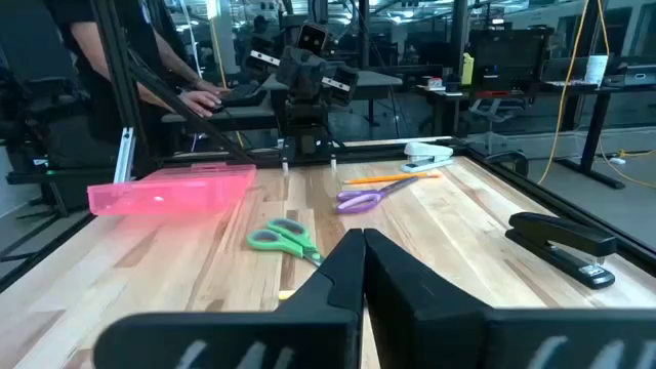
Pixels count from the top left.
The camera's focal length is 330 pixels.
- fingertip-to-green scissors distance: 36.0 cm.
